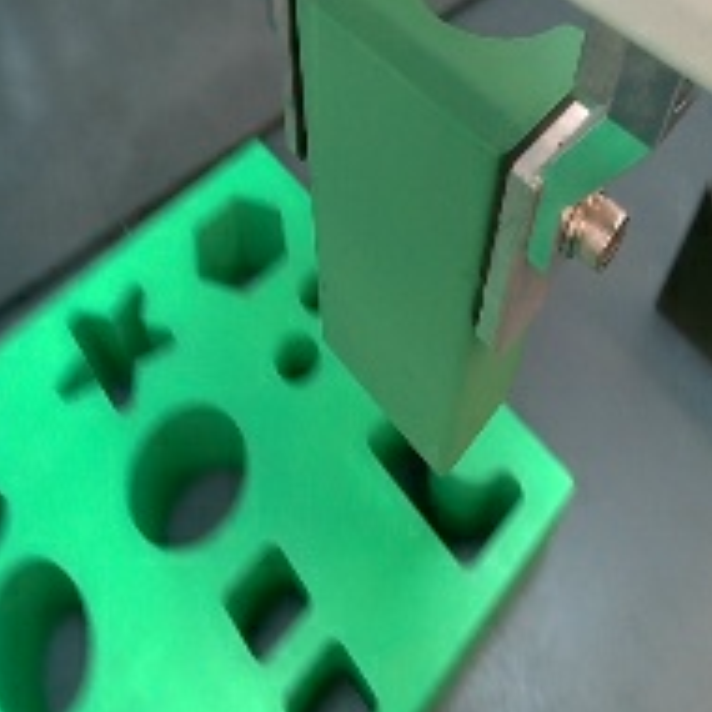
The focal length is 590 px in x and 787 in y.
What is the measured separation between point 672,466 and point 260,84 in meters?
0.320

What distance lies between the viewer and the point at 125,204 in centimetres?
38.6

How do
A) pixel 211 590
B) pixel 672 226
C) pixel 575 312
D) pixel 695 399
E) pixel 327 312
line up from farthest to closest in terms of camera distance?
pixel 672 226, pixel 575 312, pixel 695 399, pixel 211 590, pixel 327 312

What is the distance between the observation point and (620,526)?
0.945 feet

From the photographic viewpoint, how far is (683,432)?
1.009ft

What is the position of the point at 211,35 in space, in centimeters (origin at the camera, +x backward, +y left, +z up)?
(-39.5, 9.8, 16.4)

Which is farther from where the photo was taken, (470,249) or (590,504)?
(590,504)

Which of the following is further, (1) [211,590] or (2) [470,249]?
(1) [211,590]

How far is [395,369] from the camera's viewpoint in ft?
0.582

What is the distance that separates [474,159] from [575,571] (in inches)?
8.48

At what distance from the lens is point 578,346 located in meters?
0.333

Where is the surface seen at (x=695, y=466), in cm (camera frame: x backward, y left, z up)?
(-29.9, -17.5, -4.3)

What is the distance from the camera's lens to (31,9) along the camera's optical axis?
34.7cm

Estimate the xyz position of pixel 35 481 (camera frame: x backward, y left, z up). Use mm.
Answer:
(-260, 141, -41)

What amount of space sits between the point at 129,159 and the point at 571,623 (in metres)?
0.331

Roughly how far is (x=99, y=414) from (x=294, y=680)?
130 millimetres

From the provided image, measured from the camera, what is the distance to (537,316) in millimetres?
344

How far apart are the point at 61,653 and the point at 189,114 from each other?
10.12 inches

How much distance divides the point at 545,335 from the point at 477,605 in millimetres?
150

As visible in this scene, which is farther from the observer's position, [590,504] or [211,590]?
[590,504]

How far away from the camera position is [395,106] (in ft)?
0.396

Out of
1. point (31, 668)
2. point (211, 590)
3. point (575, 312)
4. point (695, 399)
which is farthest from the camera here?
point (575, 312)

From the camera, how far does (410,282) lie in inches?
5.81
